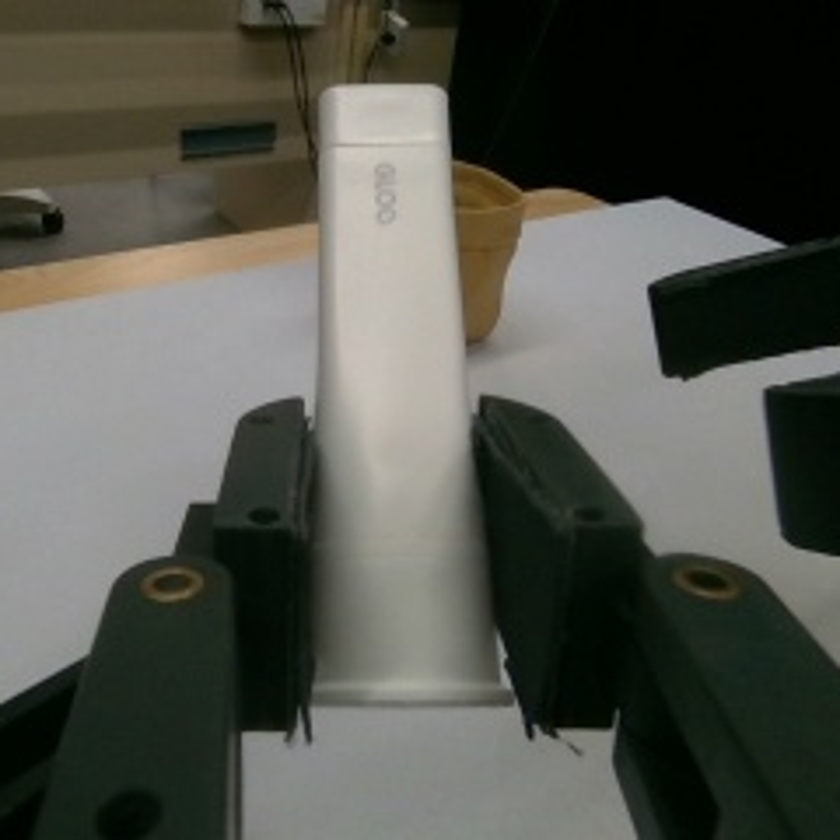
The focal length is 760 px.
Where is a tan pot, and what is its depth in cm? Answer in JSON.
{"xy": [484, 236], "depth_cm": 34.5}
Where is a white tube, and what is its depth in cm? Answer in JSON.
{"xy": [407, 638], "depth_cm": 8.1}
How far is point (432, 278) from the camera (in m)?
0.094
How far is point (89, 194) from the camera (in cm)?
225.6
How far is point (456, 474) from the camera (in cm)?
8.5
